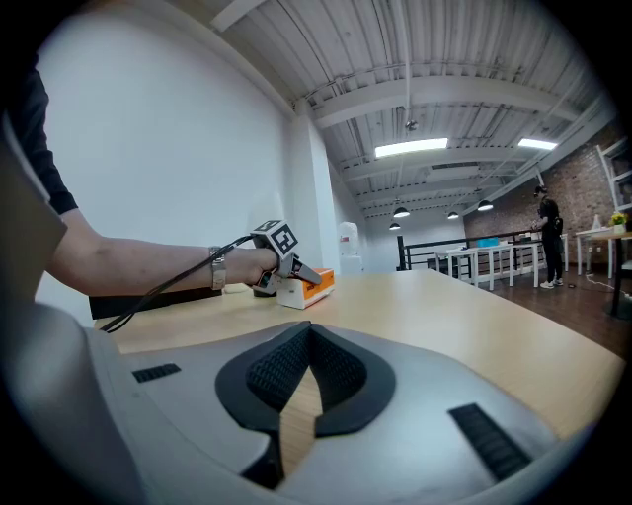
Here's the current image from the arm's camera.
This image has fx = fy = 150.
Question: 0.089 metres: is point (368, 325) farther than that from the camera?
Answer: Yes.

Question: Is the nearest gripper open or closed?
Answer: Partly open.

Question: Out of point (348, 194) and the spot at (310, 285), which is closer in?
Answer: The spot at (310, 285).

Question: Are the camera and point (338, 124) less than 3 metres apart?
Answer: Yes.

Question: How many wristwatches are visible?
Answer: There is one wristwatch visible.

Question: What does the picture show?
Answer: A gripper's view of a light wooden table where a person's arm with a marker-covered device reaches for an orange and white box, with another person standing in the background of a large room.

